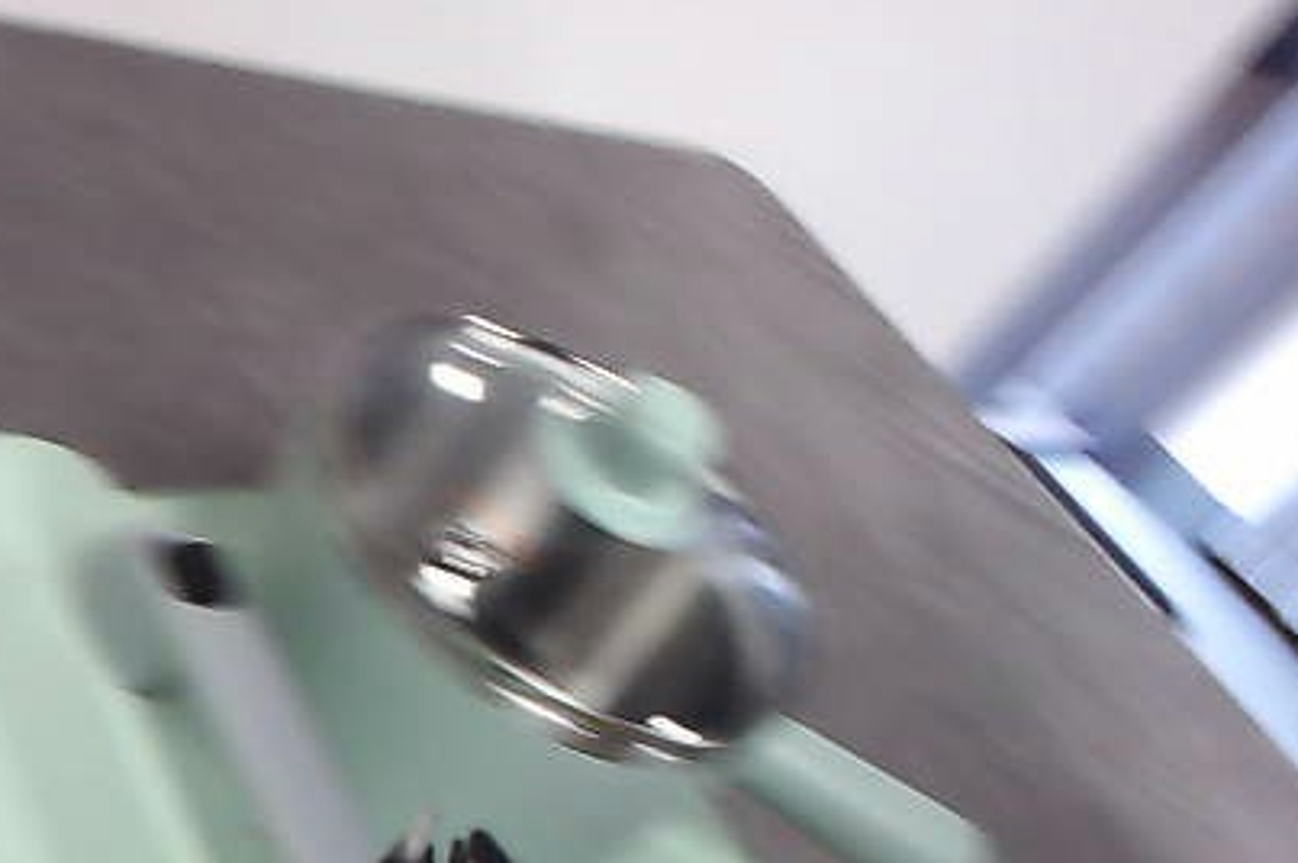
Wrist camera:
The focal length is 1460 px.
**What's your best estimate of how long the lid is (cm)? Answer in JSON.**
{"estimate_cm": 14.9}

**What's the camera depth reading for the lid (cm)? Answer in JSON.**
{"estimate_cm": 38.7}

